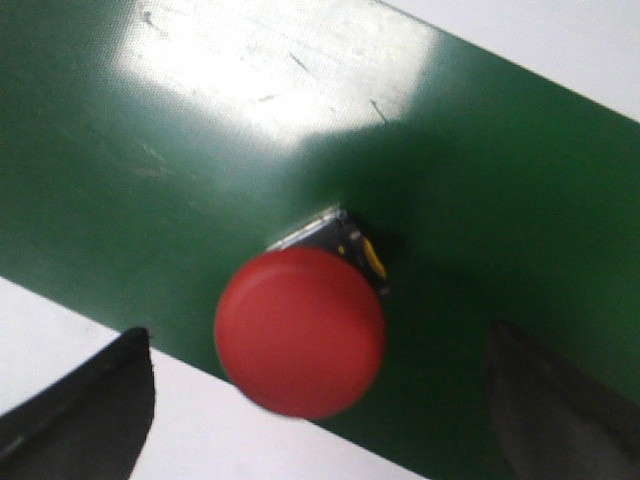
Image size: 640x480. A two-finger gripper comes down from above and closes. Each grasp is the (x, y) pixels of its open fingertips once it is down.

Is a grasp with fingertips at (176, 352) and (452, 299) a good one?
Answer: Yes

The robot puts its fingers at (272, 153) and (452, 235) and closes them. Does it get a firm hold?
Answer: No

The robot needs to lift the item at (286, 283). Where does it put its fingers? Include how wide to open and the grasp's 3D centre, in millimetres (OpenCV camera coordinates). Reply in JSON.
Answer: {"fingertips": [[200, 275], [414, 332]], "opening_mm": 66, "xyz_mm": [-3, 23, 147]}

